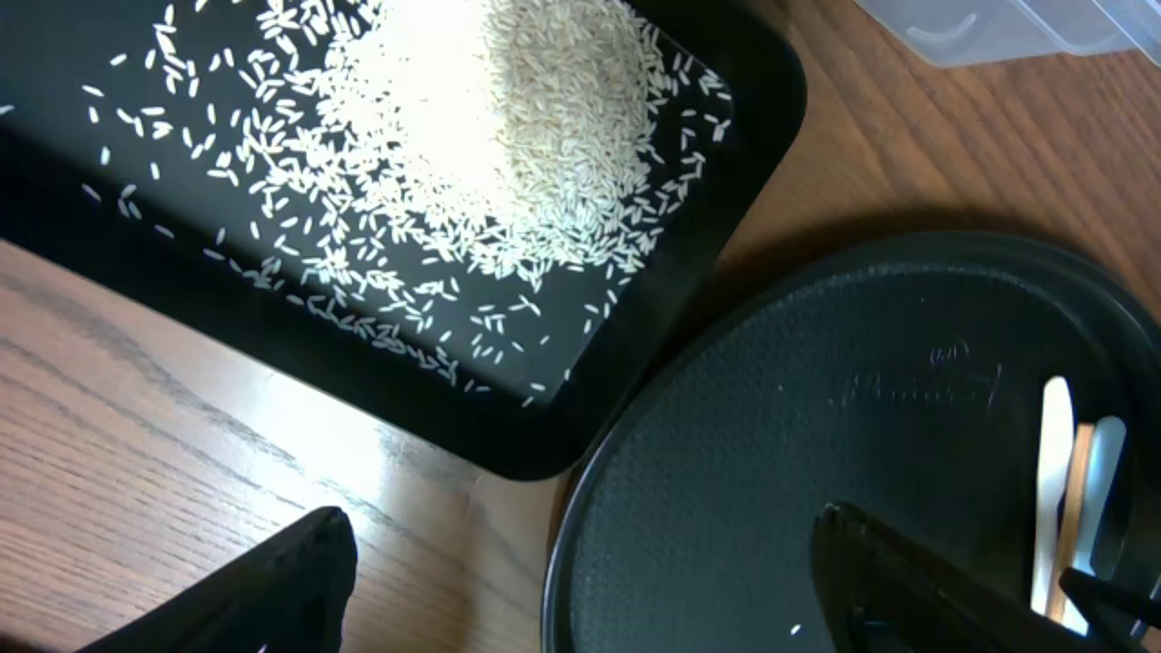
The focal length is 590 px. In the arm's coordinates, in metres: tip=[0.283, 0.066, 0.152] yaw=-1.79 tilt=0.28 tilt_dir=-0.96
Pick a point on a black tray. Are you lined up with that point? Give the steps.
Black tray: at (62, 37)
Spot straight below the gripper: (510, 314)
Error right in the picture ~ -0.148 m
Error up in the picture ~ 0.101 m
Picture right, in the arm's axes = (cos(yaw), sin(yaw)) = (cos(-1.79), sin(-1.79)) = (-0.217, -0.976)
Picture up, in the arm's axes = (-sin(yaw), cos(yaw)) = (0.976, -0.217)
Move = error right * picture right + error up * picture up = -0.148 * (-0.217, -0.976) + 0.101 * (0.976, -0.217) = (0.131, 0.123) m
New position = tip + move = (0.283, 0.066) + (0.131, 0.123) = (0.414, 0.189) m
Distance to move = sqrt(0.131**2 + 0.123**2) = 0.180 m
Lined up (within 0.02 m)? 0.180 >= 0.02, so no
